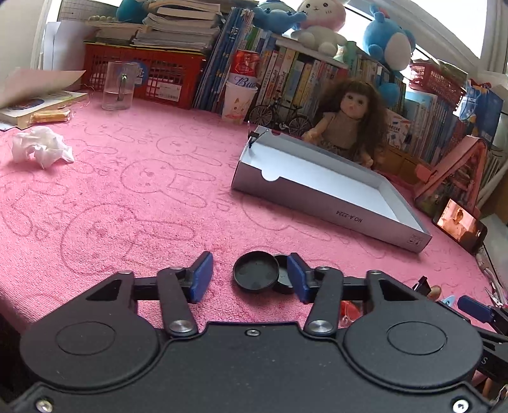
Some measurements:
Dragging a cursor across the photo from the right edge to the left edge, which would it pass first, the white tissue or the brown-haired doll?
the brown-haired doll

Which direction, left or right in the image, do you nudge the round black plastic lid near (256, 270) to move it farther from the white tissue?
right

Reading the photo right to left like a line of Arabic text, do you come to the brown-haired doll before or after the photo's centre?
before

